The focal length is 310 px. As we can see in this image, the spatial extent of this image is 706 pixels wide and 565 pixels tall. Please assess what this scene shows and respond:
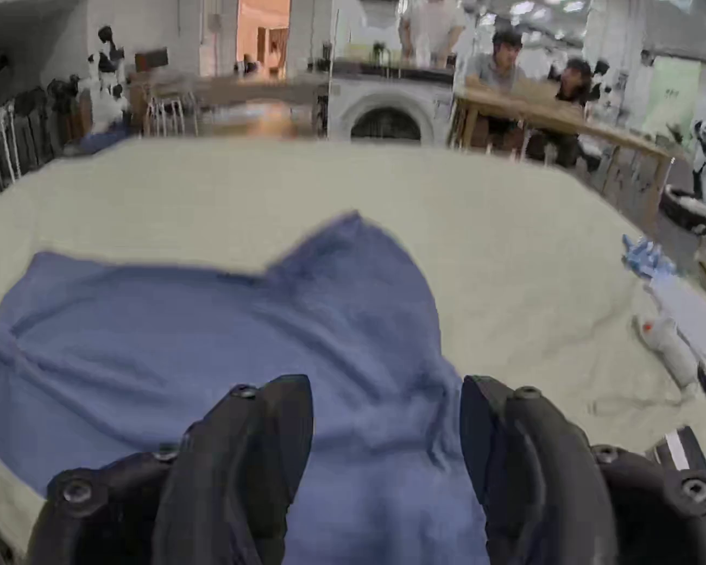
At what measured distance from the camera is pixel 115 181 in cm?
61.2

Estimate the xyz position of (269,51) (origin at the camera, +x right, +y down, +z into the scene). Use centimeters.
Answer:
(-185.3, -458.1, 496.1)

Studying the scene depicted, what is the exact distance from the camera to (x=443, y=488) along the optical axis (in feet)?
0.629

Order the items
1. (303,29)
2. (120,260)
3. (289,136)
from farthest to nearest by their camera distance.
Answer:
1. (303,29)
2. (289,136)
3. (120,260)

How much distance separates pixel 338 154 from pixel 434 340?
26.46 inches

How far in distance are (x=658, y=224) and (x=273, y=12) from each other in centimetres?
719.7

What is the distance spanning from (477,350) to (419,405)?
9.6 cm

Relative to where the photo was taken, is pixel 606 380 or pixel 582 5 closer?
pixel 606 380

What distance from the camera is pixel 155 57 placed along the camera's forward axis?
3.600 metres

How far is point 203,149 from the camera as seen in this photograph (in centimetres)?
83.4

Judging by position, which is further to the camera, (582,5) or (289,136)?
(582,5)

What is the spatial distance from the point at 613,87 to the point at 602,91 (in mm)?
2633

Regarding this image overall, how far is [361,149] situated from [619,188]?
12.802 feet

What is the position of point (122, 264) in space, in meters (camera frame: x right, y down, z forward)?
(-0.332, -0.015, 0.368)

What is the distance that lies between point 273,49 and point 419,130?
5.696m

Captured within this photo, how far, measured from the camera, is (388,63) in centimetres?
113.6

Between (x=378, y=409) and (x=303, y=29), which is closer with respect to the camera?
(x=378, y=409)

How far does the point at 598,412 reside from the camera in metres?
0.225

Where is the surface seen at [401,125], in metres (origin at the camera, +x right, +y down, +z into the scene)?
(0.224, -0.747, 1.334)

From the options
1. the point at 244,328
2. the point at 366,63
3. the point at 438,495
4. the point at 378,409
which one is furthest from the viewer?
the point at 366,63

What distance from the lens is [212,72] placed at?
189.09 inches

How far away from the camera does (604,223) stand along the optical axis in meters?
0.577

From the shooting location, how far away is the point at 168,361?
26.7cm
